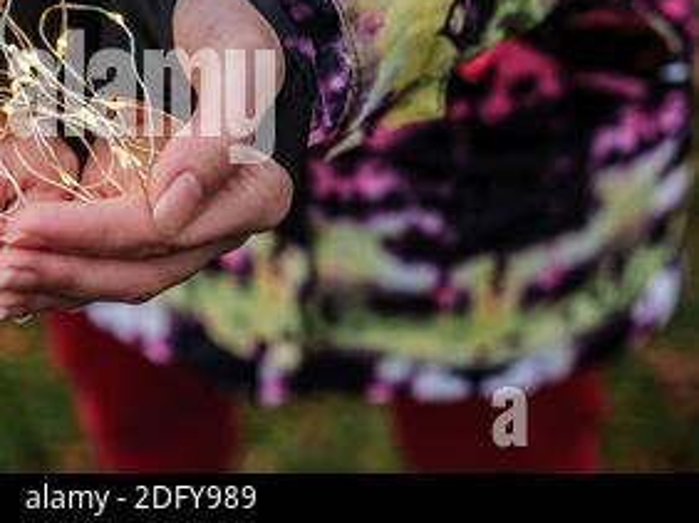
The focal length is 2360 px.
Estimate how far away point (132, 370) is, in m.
1.16
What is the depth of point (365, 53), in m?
0.83
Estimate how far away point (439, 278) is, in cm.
103.0
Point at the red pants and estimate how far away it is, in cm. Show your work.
Location: (206, 420)
Edges: (78, 400), (598, 439)
Size in pixels = √((598 − 78)² + (439 − 400)²) = 521 px
Real size ≈ 25.8 cm
Depth = focal length × real size / size in pixels = 2360 × 25.8 / 521 = 116.9 cm
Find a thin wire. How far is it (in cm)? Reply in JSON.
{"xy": [45, 107], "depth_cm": 86.9}
